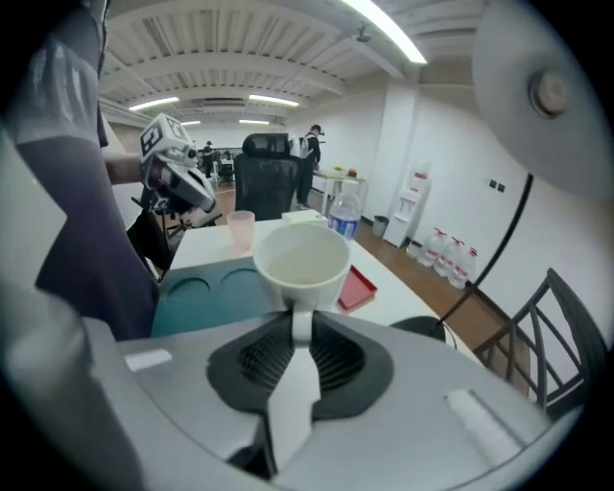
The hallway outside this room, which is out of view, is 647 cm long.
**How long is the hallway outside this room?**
The hallway is 647 cm long.

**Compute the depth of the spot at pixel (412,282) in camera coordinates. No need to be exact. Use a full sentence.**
The distance between the lens and the spot at pixel (412,282) is 5 feet.

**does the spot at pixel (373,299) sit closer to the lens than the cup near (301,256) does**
no

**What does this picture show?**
A fisheye view from a gripper shows a white cup held up close over a white table with a few items on it, in an office-like room with people, chairs and a water dispenser in the background.

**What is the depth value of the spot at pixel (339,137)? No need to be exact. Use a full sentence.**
The spot at pixel (339,137) lies at roughly 10 feet from the camera.

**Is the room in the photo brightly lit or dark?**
The room is brightly lit.

